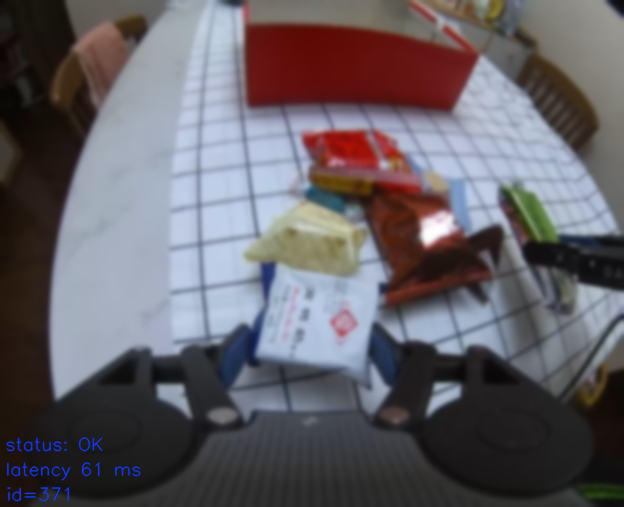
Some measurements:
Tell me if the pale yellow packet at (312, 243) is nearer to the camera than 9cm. No.
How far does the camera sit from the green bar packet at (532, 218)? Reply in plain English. That's 18.0cm.
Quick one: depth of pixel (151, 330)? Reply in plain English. Approximately 18.8cm.
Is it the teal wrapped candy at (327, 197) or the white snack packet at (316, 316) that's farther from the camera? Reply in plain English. The teal wrapped candy is farther.
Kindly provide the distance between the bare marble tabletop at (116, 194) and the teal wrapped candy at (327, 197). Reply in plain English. Roughly 20.2cm.
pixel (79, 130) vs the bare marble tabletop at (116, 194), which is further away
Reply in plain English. Pixel (79, 130), I'd say.
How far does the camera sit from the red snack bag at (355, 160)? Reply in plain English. Looks like 22.0cm.
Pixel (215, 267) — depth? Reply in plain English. That's 21.3cm.
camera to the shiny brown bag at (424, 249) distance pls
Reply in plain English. 18.1cm.
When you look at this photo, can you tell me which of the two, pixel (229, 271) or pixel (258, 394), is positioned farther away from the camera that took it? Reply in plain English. The more distant is pixel (229, 271).
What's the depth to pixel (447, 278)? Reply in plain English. The camera is 18.9cm from pixel (447, 278).
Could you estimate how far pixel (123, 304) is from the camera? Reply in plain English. Depth: 19.3cm.
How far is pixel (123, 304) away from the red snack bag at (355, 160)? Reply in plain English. That's roughly 21.5cm.
